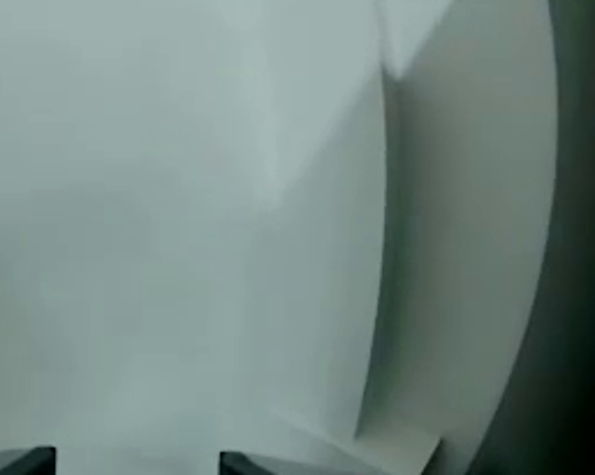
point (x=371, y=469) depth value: 17.7 in
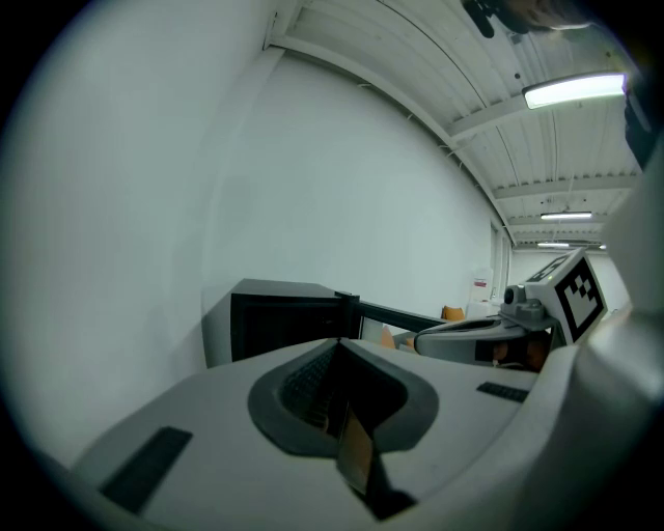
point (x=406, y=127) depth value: 46.3 in
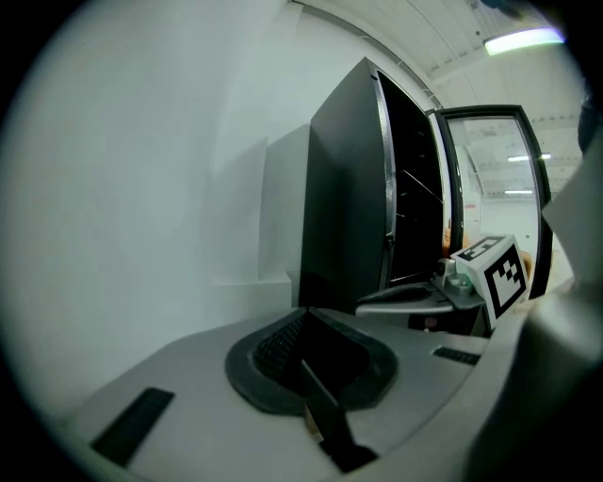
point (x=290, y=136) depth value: 19.8 in
